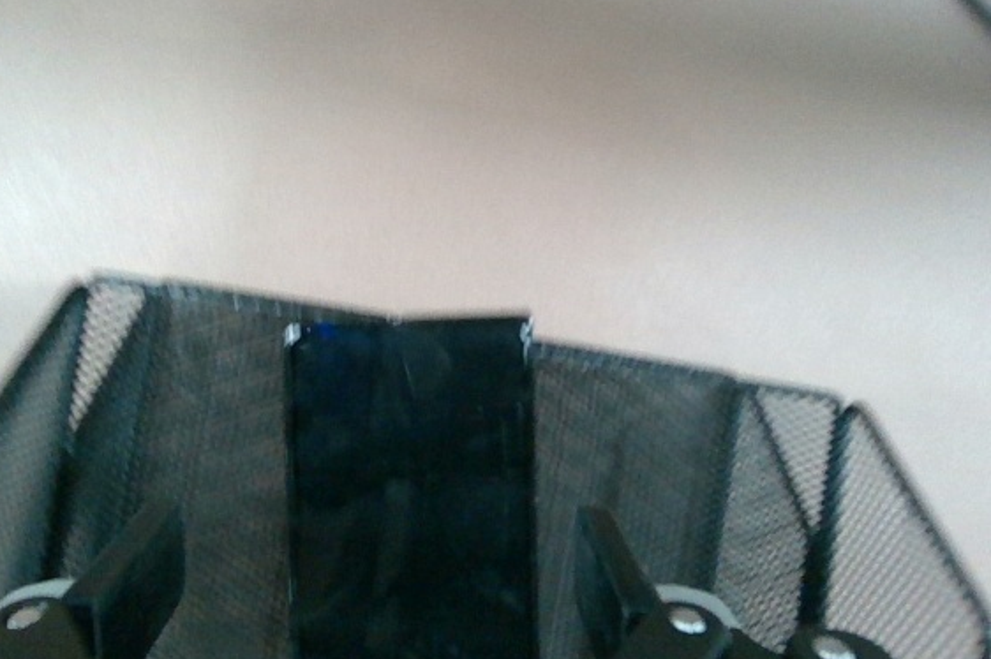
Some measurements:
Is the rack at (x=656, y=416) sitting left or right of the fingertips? right
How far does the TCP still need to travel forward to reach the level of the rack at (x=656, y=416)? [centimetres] 11.7
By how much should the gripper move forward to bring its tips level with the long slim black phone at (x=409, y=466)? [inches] 1.0
